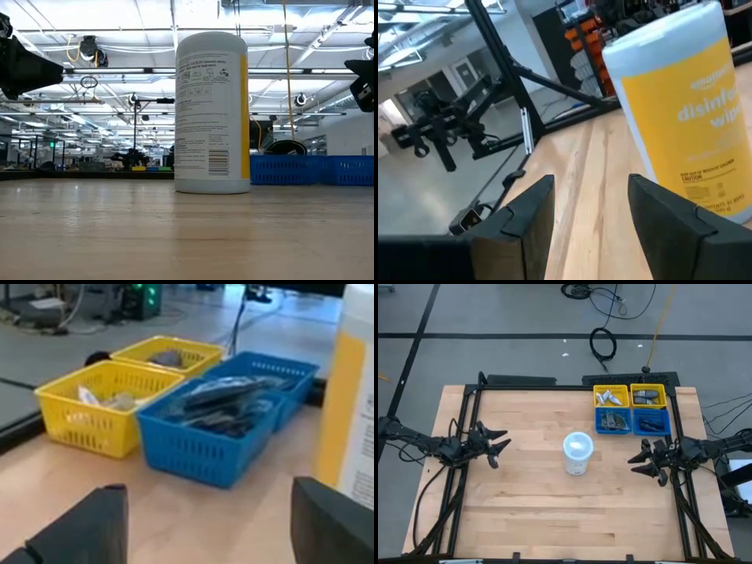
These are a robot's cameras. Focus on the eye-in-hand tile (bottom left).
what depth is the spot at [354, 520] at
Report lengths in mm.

87 mm or so.

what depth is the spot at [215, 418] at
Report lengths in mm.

507 mm or so.

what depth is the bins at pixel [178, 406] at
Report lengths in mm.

561 mm or so.

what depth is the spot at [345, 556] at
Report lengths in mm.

83 mm or so.

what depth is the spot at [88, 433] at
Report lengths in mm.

533 mm or so.

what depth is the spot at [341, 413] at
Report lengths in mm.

301 mm or so.

